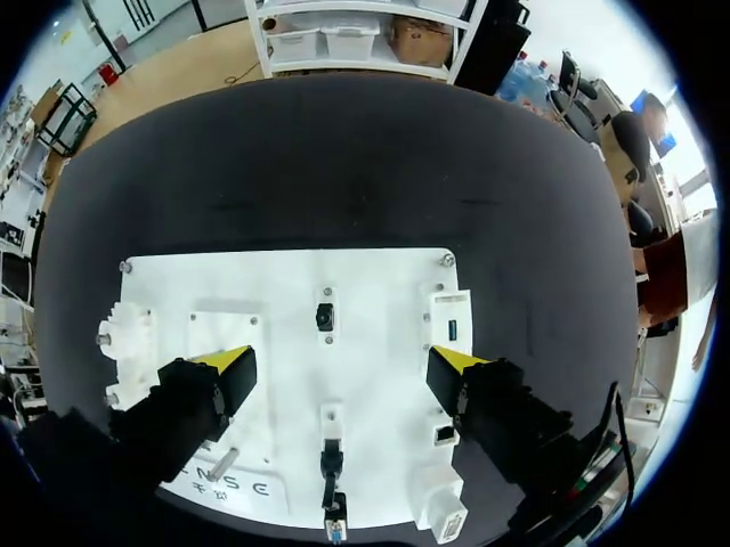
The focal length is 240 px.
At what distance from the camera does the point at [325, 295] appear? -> 15.9 cm.
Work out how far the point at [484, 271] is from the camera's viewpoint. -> 17.7 cm.
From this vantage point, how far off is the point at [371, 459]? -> 13.6 cm.
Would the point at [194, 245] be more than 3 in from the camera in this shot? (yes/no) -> Yes.
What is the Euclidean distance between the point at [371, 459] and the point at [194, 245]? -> 21.9 cm.
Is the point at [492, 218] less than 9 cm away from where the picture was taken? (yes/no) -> No.
